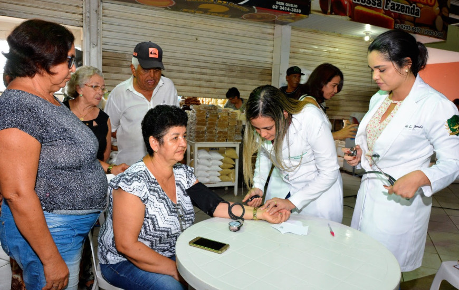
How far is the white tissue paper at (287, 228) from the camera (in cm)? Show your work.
Edges: (271, 225), (308, 228)
Actual size ≈ 20.0 cm
Size in pixels = sqrt((308 - 271)^2 + (228 - 225)^2) = 37 px
Focal length ≈ 310 px
Distance = focal length * actual size / size in pixels = 310 * 20.0 / 37 = 167.6 cm
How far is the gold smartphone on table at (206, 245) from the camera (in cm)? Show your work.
Edges: (191, 240), (227, 249)
Actual size ≈ 17.3 cm
Size in pixels = sqrt((227 - 191)^2 + (249 - 240)^2) = 37 px
Distance = focal length * actual size / size in pixels = 310 * 17.3 / 37 = 144.9 cm
